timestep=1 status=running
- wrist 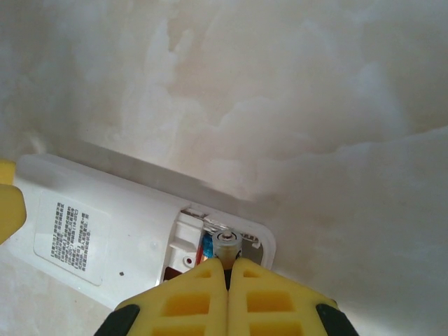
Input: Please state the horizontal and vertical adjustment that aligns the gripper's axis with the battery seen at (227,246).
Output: 0.000 m right, then 0.013 m up.
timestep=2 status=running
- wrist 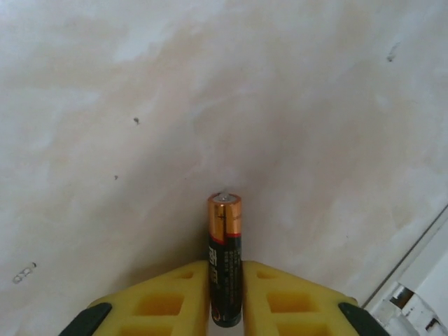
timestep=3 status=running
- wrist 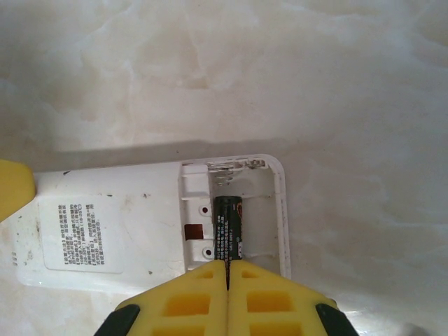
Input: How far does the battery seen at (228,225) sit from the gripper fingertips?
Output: 0.017 m.
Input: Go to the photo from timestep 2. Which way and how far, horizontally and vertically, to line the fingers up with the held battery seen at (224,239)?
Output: 0.001 m left, then 0.021 m up.
